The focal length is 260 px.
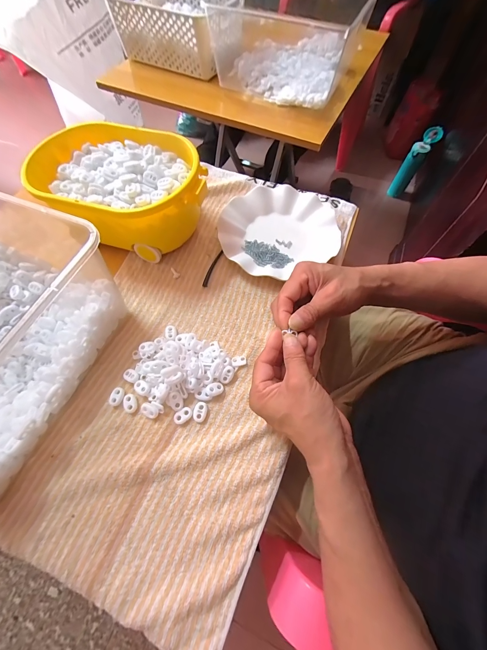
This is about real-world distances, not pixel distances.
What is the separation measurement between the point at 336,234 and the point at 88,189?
35.6 cm

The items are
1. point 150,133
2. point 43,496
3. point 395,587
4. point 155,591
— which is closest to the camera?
point 395,587

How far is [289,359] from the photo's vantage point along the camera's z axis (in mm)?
266

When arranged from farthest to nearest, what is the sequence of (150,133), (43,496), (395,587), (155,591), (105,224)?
(150,133), (105,224), (43,496), (155,591), (395,587)

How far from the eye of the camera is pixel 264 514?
0.267 m

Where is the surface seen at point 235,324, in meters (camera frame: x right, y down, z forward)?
(-0.011, -0.001, 0.358)

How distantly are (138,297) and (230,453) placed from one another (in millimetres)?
248

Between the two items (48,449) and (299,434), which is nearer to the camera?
(299,434)

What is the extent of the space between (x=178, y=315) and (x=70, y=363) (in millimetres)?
140

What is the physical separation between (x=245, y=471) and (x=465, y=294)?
1.094ft

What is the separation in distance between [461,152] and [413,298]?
1.065 meters

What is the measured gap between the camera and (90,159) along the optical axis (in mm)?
372

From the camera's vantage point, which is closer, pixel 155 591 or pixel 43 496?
pixel 155 591

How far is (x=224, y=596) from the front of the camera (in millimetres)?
238

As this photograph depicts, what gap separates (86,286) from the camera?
323 millimetres

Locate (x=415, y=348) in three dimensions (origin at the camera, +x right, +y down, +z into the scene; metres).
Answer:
(0.254, 0.035, 0.382)

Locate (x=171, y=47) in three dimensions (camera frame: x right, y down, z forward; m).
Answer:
(-0.172, -0.659, 0.613)

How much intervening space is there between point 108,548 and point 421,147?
4.732 ft

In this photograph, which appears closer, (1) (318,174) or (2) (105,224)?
(2) (105,224)

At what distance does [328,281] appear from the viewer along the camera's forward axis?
0.287 meters

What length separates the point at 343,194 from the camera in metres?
1.195

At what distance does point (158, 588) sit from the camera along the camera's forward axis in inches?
9.57

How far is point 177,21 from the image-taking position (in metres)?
0.561
